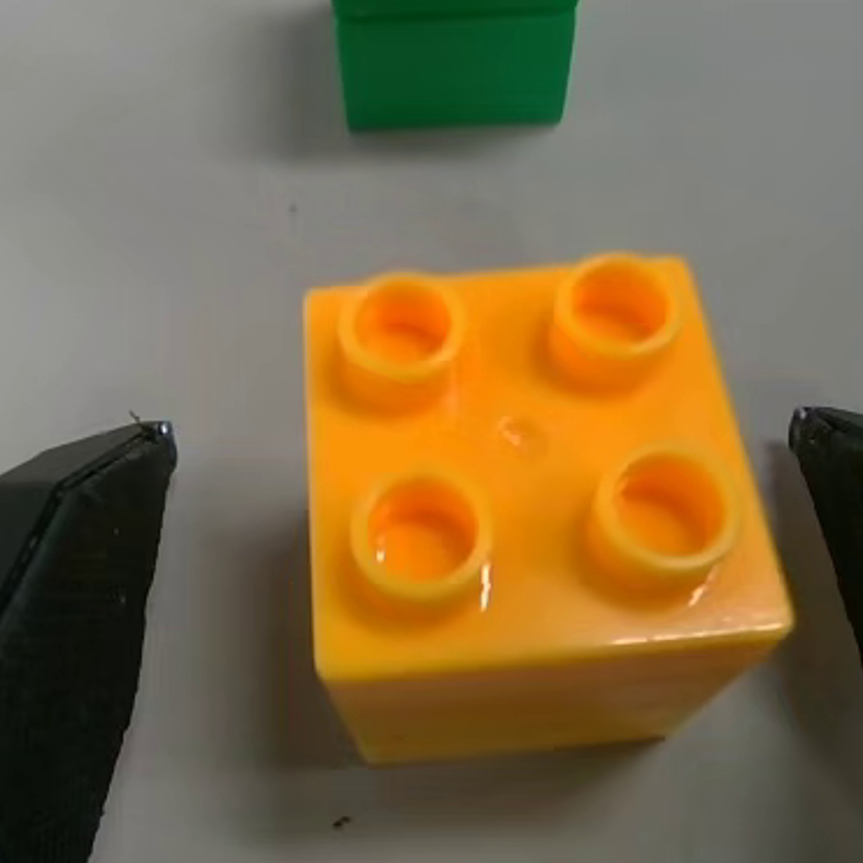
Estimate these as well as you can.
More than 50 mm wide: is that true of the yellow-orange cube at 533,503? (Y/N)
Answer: N
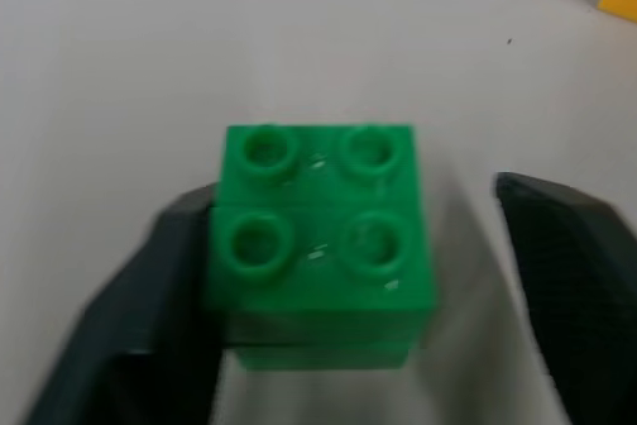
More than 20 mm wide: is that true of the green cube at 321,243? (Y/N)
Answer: Y
